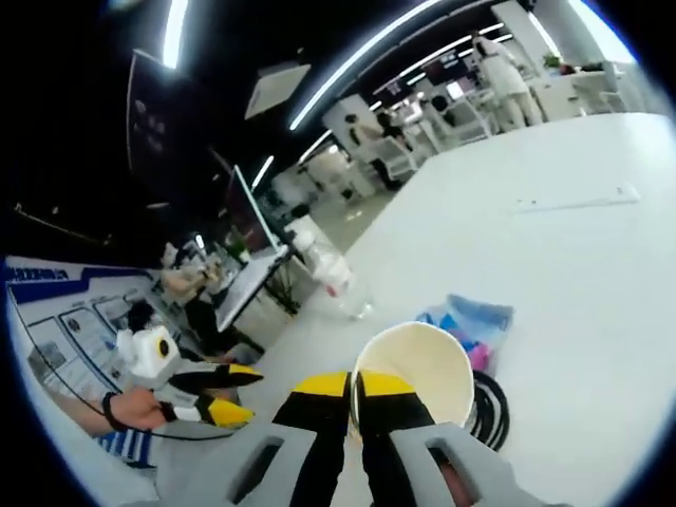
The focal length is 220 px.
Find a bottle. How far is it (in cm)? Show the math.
Pixel: (330, 268)
Opposite edges: (298, 231), (367, 312)
Size in pixels = √((367 − 298)² + (312 − 231)²) = 106 px
Real size ≈ 18.2 cm
Distance from the camera = focal length × real size ÷ size in pixels = 220 × 18.2 ÷ 106 = 37.8 cm
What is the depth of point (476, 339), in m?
0.191
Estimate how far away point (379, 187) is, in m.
3.956
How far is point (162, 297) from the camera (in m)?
2.874
